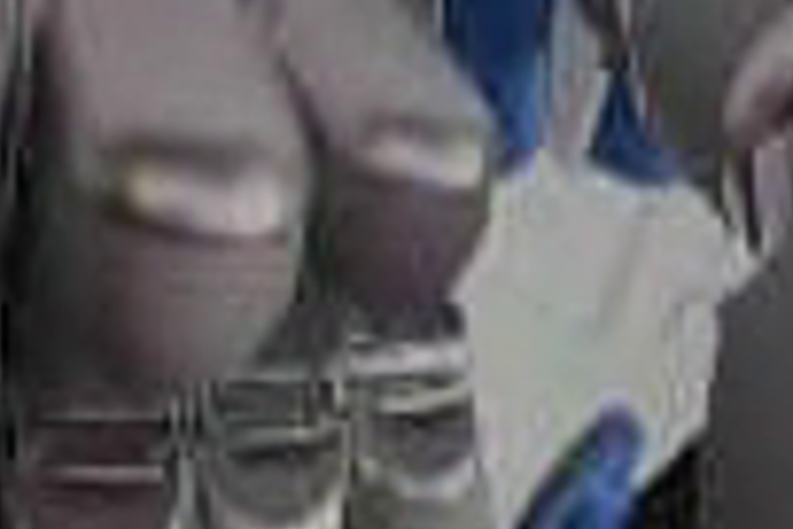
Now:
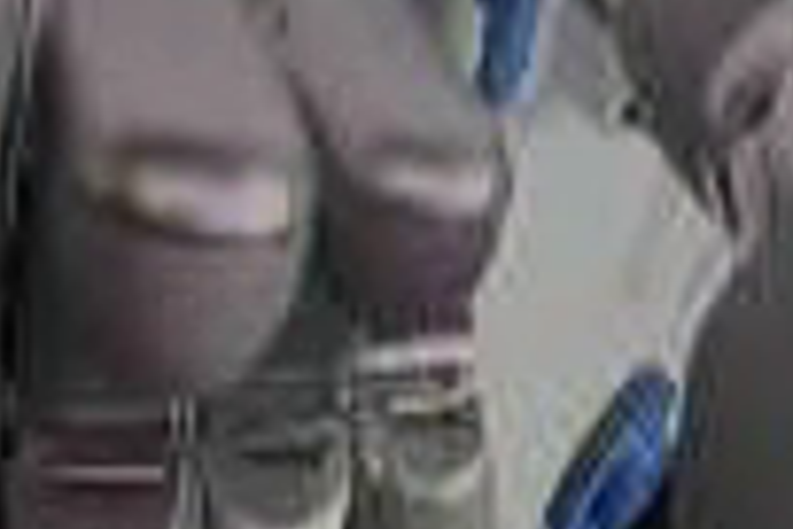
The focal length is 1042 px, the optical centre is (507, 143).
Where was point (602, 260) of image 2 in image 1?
[571, 300]
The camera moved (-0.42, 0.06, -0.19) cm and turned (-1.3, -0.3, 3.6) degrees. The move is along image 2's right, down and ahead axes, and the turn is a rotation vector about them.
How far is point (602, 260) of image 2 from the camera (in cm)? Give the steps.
In image 1: (571, 300)
Lens distortion: too large to triangulate
Depth ≈ 26.1 cm
